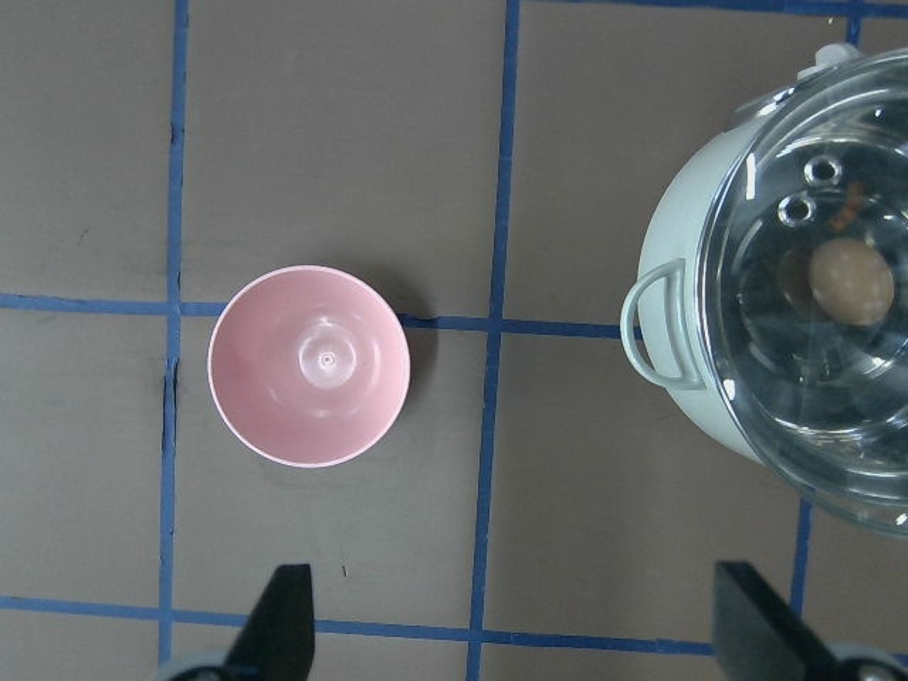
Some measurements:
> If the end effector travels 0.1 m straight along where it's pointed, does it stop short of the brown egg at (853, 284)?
yes
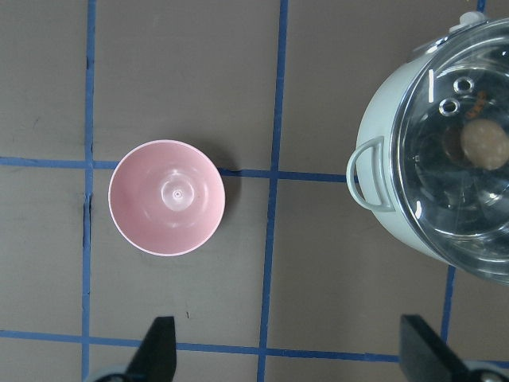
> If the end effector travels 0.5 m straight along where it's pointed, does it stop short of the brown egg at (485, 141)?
no
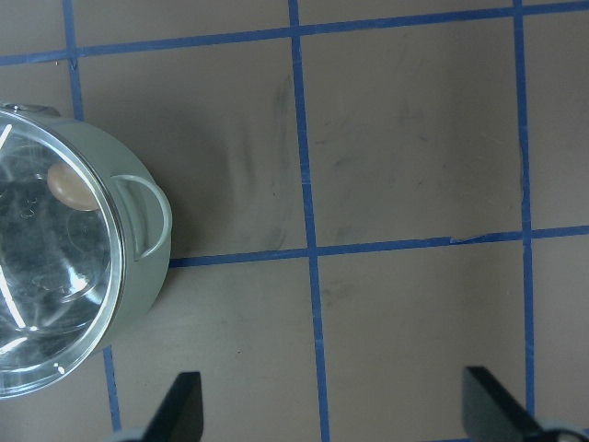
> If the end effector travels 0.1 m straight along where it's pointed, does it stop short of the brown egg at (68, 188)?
yes
